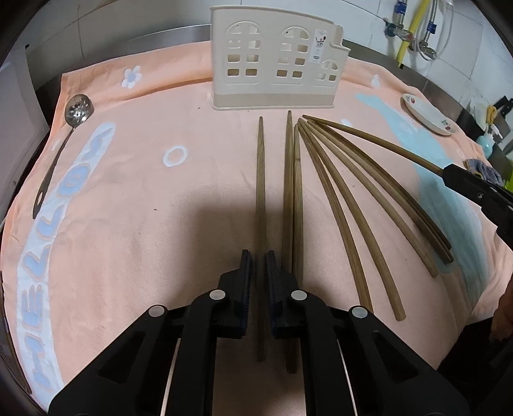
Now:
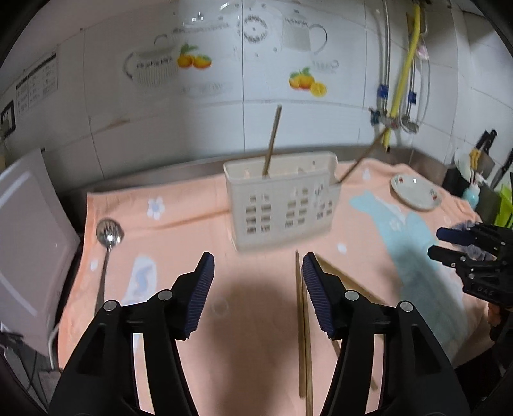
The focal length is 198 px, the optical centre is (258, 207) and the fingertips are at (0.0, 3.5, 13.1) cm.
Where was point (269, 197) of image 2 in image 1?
[258, 31]
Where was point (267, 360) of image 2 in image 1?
[228, 230]
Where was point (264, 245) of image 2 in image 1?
[248, 98]
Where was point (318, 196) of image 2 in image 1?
[320, 49]
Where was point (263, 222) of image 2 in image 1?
[249, 64]
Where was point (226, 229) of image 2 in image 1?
[206, 91]
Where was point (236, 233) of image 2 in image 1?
[215, 78]
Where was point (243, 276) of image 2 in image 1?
[217, 126]
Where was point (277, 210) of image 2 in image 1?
[268, 50]
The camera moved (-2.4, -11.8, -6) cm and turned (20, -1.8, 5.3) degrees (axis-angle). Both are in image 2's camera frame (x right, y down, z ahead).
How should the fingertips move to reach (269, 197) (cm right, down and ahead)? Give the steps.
Same point in image 1: (258, 31)
Lens distortion: too large to triangulate
Depth ≈ 27.2 cm
Right of the camera = (x − centre x) × depth / focal length = (269 − 258) × 27.2 / 198 = 1.5 cm
Down from the camera = (y − centre y) × depth / focal length = (197 − 207) × 27.2 / 198 = -1.4 cm
From the fingertips = (right, down, depth) − fingertips = (1.5, -1.4, 27.2) − (0.0, 3.5, 13.1) = (1.5, -4.9, 14.1) cm
Between the fingers? no
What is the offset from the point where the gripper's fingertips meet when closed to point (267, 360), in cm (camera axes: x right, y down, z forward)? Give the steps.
Same point in image 1: (228, 230)
Lens distortion: too large to triangulate
Depth ≈ 18.4 cm
Right of the camera ≈ 1.1 cm
Down from the camera ≈ 18.5 cm
From the fingertips = (right, down, depth) − fingertips = (1.1, 18.5, 18.4) − (0.0, 3.5, 13.1) = (1.1, 15.0, 5.3) cm
Between the fingers? no
